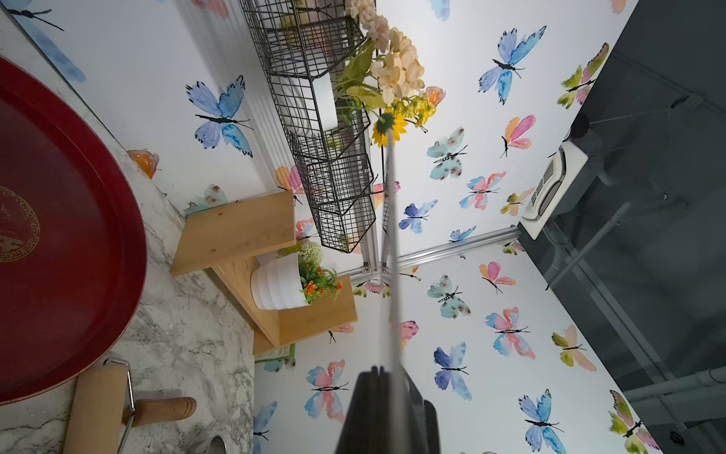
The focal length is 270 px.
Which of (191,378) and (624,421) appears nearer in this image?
(191,378)

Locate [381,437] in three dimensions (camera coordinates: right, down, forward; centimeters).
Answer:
(0.5, 4.7, 6.4)

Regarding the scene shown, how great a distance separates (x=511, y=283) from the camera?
907mm

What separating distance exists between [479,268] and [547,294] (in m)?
0.223

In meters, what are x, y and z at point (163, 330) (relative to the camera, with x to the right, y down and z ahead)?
(-0.322, 0.157, 0.458)

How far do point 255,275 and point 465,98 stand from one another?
1.951 feet

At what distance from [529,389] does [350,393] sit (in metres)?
0.494

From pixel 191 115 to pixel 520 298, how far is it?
988mm

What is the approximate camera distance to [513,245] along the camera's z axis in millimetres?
995

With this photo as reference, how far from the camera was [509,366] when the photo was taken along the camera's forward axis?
0.758 meters

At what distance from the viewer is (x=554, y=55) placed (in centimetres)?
52.8

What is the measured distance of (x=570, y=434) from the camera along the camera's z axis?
0.658 meters

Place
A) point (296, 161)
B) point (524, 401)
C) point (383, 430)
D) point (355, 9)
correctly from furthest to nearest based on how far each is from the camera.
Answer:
point (524, 401) → point (296, 161) → point (355, 9) → point (383, 430)

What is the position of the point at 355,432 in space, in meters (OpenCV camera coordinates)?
(-0.002, 0.047, 0.066)

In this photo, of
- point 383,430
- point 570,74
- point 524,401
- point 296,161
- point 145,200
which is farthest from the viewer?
point 524,401

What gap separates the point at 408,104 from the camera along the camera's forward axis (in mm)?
417

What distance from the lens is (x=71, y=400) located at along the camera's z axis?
29.9 centimetres

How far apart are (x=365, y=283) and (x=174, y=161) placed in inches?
25.34

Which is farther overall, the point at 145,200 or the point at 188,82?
the point at 145,200

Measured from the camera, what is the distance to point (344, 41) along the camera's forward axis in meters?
0.377

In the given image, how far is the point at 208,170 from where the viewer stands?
0.552 metres

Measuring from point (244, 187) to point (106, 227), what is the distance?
24.6 cm

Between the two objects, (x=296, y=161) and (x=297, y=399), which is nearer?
(x=296, y=161)
